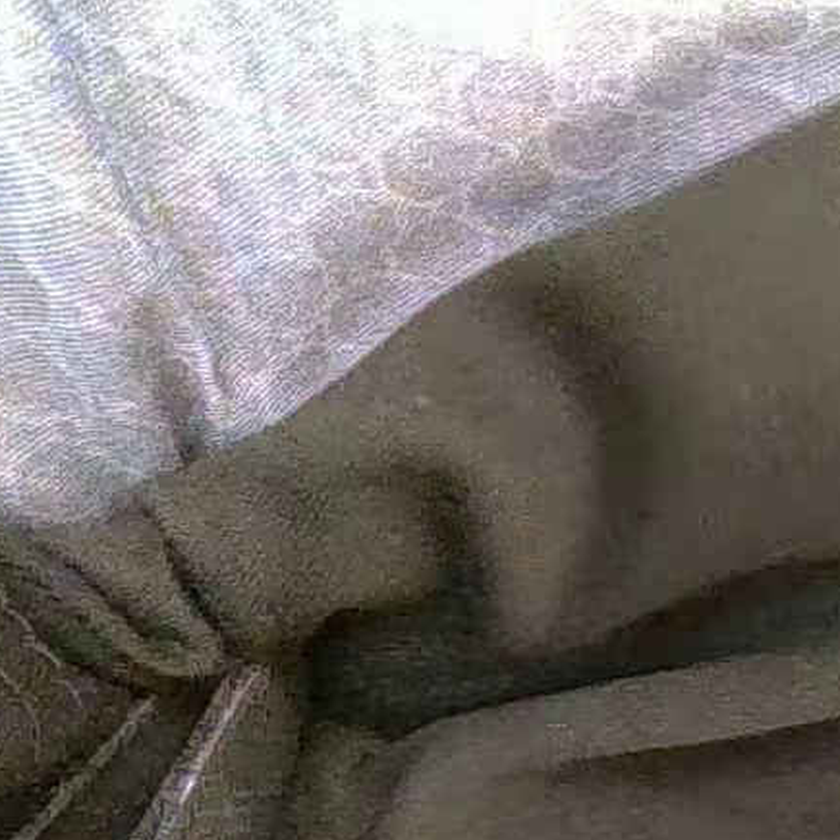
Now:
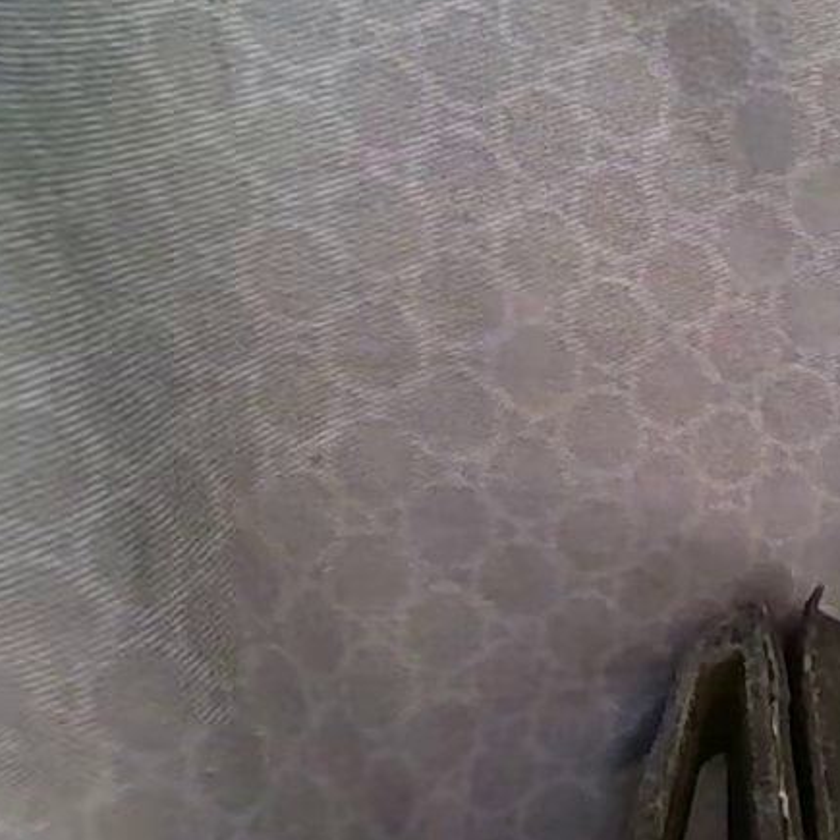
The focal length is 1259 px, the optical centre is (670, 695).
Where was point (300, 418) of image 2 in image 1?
out of view
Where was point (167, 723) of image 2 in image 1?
out of view
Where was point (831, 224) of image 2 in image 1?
out of view
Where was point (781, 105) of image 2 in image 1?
out of view
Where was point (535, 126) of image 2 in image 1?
out of view
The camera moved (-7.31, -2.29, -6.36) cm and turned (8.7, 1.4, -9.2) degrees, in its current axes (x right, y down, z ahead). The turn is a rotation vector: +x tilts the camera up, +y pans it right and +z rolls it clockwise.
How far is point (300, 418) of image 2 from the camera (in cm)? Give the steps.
Same point in image 1: out of view, so can't triangulate
Depth by eye ≈ 10.8 cm
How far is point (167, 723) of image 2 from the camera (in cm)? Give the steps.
Same point in image 1: out of view, so can't triangulate
Depth by eye ≈ 11.0 cm
